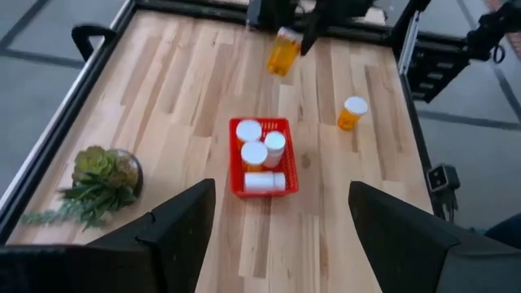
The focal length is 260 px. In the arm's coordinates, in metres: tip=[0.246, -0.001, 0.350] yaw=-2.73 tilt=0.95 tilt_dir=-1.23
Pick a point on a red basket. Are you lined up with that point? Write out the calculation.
Red basket: pixel (272, 124)
Going straight down, the gripper lands at: (247, 291)
Offset right in the picture ≈ 0.037 m
Offset up in the picture ≈ 0.279 m
Picture right, in the arm's axes = (cos(yaw), sin(yaw)) = (cos(-2.73), sin(-2.73)) = (-0.916, -0.400)
Picture up, in the arm's axes = (-sin(yaw), cos(yaw)) = (0.400, -0.916)
Move = offset right · picture right + offset up · picture up = 0.037 · (-0.916, -0.400) + 0.279 · (0.400, -0.916) = (0.078, -0.270) m
Target = tip + move = (0.246, -0.001) + (0.078, -0.270) = (0.324, -0.271) m
Distance to move = √(0.078² + (-0.270)²) = 0.281 m
Lined up (within 0.02 m)? 0.281 ≥ 0.02, so no
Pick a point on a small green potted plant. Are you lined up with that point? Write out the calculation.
Small green potted plant: pixel (107, 175)
Going straight down, the gripper lands at: (247, 291)
Offset right in the picture ≈ -0.209 m
Offset up in the picture ≈ 0.134 m
Picture right, in the arm's axes = (cos(yaw), sin(yaw)) = (cos(-2.73), sin(-2.73)) = (-0.916, -0.400)
Picture up, in the arm's axes = (-sin(yaw), cos(yaw)) = (0.400, -0.916)
Move = offset right · picture right + offset up · picture up = -0.209 · (-0.916, -0.400) + 0.134 · (0.400, -0.916) = (0.245, -0.039) m
Target = tip + move = (0.246, -0.001) + (0.245, -0.039) = (0.491, -0.040) m
Distance to move = √(0.245² + (-0.039)²) = 0.248 m
Lined up (within 0.02 m)? 0.248 ≥ 0.02, so no
